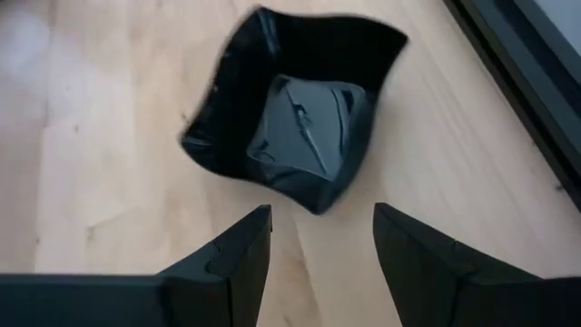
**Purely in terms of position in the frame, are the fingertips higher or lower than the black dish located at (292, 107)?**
lower

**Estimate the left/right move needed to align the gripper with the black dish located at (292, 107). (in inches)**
0.4in to the left

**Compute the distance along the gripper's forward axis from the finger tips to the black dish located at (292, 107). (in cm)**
5.5cm

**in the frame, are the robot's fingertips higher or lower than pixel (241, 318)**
higher

